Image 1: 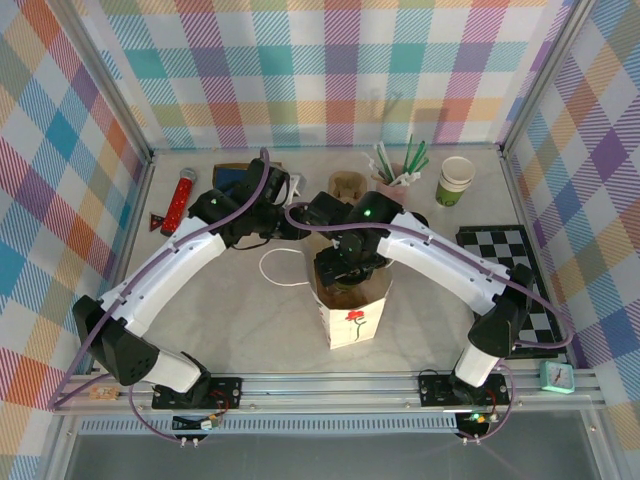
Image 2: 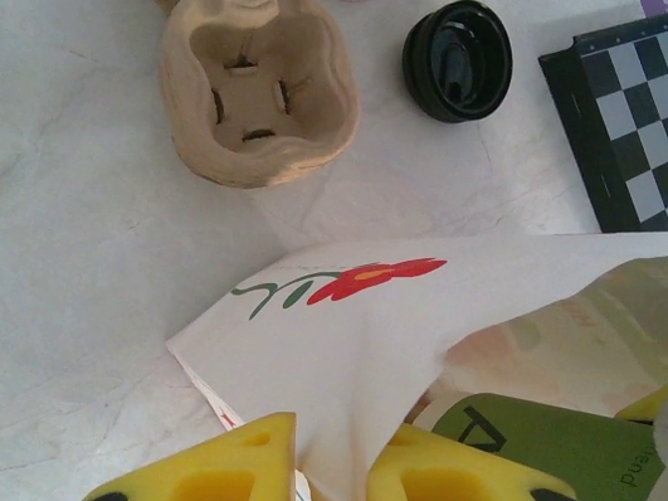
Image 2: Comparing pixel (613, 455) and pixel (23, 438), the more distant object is pixel (23, 438).
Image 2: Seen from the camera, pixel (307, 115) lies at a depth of 312 millimeters.
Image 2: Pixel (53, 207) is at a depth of 294 millimeters.
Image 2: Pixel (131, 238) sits 310 millimeters from the camera.
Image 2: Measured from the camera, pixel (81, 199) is 300 millimeters away.
